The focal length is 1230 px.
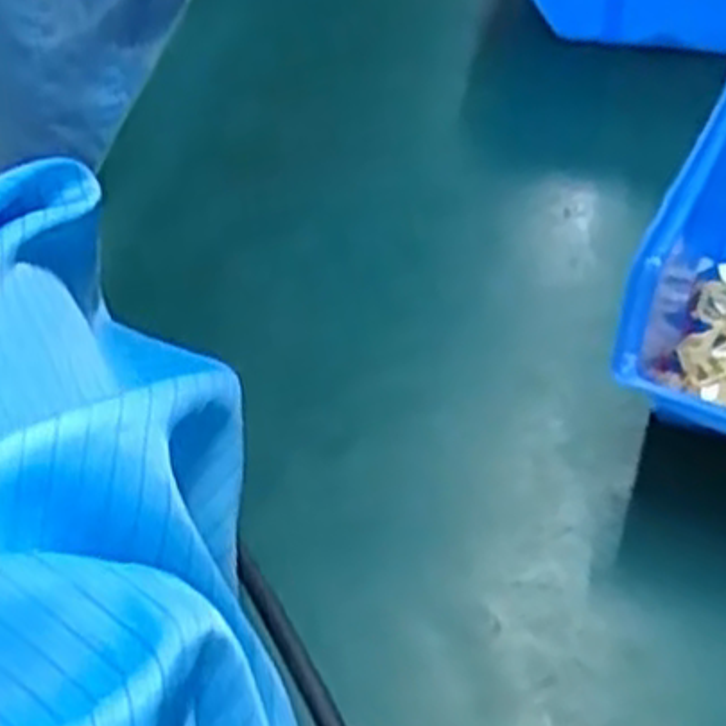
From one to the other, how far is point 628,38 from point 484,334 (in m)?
0.16

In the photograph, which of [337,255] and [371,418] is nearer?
[371,418]

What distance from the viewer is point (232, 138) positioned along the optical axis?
434 mm

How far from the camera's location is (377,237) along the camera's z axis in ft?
1.26

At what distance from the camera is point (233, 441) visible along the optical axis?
259mm

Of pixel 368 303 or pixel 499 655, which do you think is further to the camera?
pixel 368 303

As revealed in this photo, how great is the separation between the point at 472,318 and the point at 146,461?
15.8 centimetres

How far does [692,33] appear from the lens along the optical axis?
44.3 centimetres

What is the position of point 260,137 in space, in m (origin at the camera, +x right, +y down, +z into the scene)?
(-0.036, -0.080, 0.429)

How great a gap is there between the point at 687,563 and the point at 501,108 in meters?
0.19

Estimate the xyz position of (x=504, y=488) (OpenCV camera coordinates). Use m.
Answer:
(0.036, 0.032, 0.325)

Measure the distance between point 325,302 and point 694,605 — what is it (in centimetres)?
13.4

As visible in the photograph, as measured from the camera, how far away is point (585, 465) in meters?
0.33

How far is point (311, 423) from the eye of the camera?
13.48 inches

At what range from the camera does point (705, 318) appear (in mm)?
348

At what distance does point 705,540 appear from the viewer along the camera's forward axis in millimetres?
315

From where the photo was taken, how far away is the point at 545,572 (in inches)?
12.09

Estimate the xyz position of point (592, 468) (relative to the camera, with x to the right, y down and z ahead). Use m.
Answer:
(0.059, 0.027, 0.327)

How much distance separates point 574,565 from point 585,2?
225mm

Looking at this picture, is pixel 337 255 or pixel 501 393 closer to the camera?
pixel 501 393

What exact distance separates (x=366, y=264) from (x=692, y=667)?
150 millimetres

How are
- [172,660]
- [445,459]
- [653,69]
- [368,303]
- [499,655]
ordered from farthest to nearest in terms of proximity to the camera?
1. [653,69]
2. [368,303]
3. [445,459]
4. [499,655]
5. [172,660]

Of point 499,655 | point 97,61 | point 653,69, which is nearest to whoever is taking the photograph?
point 499,655
